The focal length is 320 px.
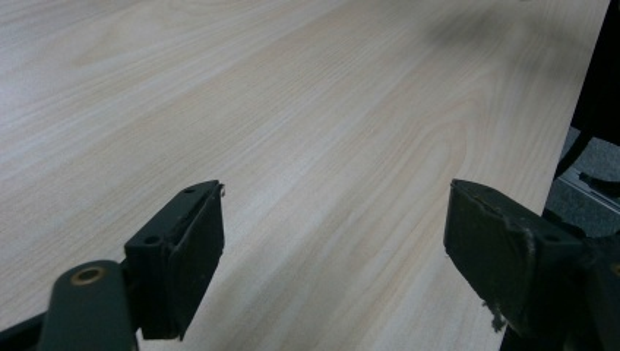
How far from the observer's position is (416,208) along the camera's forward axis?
0.160 metres

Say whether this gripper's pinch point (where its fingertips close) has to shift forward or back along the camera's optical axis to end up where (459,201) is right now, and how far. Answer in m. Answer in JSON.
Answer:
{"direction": "back", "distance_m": 0.025}

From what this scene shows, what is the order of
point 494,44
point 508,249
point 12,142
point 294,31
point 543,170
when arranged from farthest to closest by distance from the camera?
point 494,44 > point 294,31 > point 543,170 > point 12,142 > point 508,249

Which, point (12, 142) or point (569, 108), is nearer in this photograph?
point (12, 142)

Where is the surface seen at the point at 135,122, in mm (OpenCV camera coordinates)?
(-86, -26, 155)

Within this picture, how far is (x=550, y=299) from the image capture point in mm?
63

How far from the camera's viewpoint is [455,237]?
91 millimetres

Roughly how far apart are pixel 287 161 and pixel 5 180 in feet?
0.382

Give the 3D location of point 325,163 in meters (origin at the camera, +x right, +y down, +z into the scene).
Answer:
(0.008, -0.007, 0.165)

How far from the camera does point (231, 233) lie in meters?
0.134

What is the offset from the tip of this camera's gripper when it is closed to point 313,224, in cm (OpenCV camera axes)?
(-0.8, 1.5, 3.0)

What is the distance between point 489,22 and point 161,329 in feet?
1.165

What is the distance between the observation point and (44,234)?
11.9cm

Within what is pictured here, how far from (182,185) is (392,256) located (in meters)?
0.100

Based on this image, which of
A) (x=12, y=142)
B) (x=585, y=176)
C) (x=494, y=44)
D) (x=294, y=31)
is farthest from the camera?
(x=585, y=176)

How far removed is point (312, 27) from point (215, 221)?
19.4 centimetres

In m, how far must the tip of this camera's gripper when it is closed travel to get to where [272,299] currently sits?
0.047

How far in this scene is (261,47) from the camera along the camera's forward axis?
208mm

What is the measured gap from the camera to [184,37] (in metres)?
0.199

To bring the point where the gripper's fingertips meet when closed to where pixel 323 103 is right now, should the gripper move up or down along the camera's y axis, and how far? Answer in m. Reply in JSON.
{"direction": "up", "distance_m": 0.051}

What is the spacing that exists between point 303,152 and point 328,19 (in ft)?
0.442

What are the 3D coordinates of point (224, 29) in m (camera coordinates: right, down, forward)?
(-0.057, -0.097, 0.211)

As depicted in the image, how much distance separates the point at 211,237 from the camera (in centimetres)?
8.1

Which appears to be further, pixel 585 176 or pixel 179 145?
pixel 585 176

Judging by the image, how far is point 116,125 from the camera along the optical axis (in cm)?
15.2

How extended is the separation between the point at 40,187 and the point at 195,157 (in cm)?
6.1

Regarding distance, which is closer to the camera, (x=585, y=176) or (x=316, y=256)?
(x=316, y=256)
